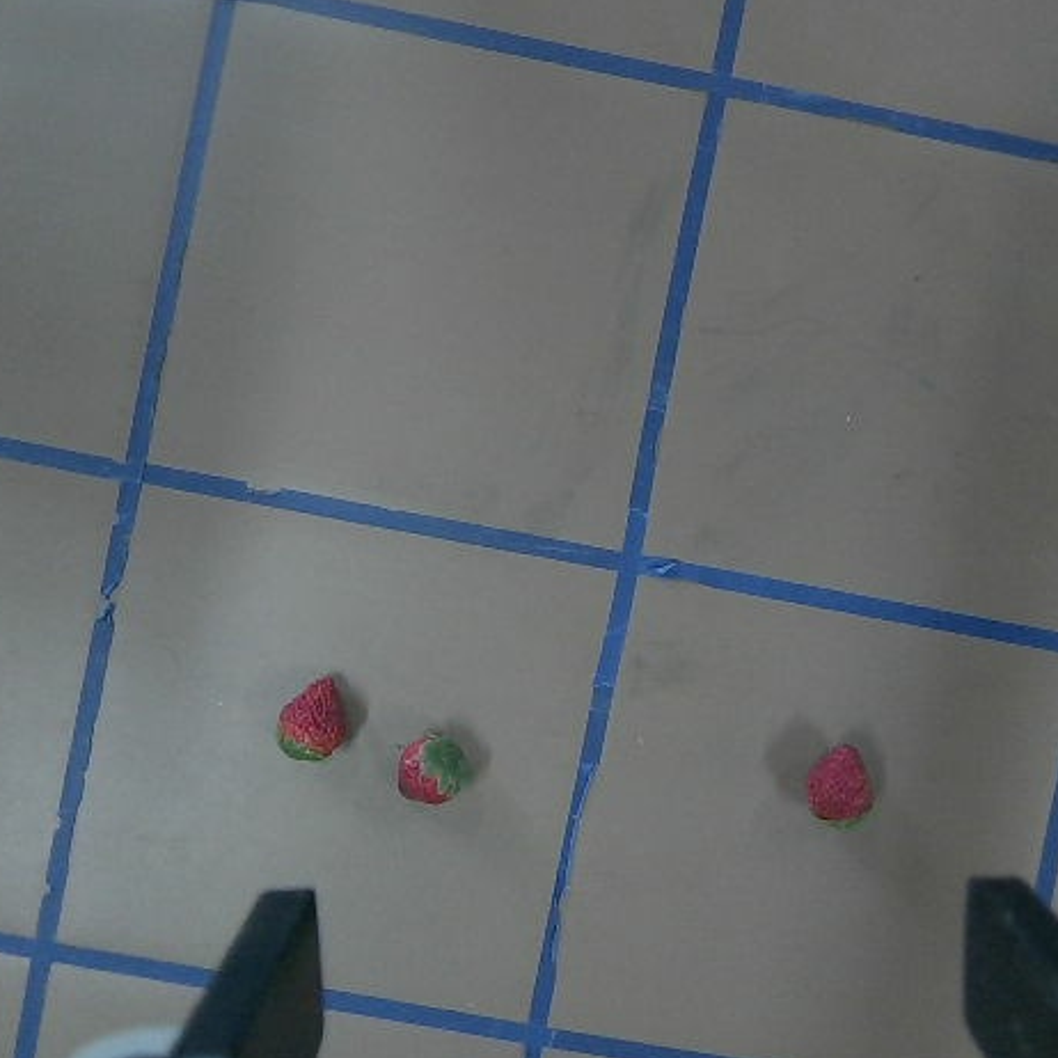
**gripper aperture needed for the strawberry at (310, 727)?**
~3.2 centimeters

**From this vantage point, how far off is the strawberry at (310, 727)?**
~50.0 centimeters

